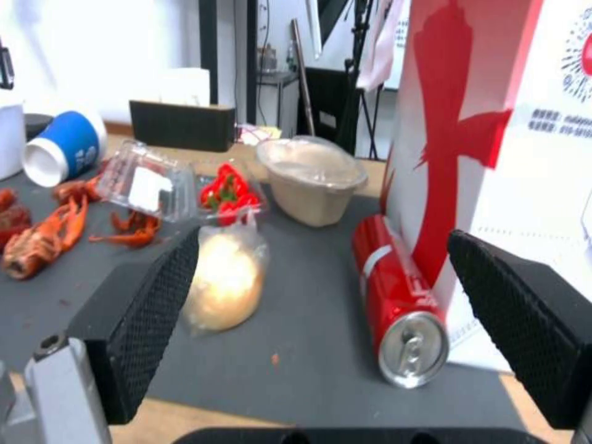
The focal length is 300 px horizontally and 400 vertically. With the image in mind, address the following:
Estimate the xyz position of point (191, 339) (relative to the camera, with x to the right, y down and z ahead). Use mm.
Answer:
(-92, 76, 259)

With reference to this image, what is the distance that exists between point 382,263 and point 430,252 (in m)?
0.047

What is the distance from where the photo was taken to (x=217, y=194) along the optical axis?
45.4cm

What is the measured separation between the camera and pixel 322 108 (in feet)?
8.893

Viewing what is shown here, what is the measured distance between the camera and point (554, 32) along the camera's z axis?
18.3 cm

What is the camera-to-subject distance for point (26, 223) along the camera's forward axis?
0.342 meters

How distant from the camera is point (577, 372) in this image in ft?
0.227

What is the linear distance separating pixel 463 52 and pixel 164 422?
0.300 meters

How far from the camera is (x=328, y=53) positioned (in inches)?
103.15

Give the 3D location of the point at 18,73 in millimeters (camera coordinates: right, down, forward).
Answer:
(-777, -311, 832)

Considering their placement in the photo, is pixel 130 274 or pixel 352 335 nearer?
pixel 130 274

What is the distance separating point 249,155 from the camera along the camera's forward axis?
732mm

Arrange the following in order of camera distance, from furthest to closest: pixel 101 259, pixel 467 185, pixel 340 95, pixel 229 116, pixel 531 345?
pixel 340 95 > pixel 229 116 > pixel 101 259 > pixel 467 185 > pixel 531 345

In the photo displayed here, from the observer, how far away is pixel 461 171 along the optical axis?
233mm

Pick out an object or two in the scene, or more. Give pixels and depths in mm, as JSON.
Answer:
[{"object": "takeout bag", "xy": [469, 111], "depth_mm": 226}]

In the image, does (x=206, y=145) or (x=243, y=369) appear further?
(x=206, y=145)

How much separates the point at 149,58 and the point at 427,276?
0.776 meters

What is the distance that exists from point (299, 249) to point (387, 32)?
0.213 m
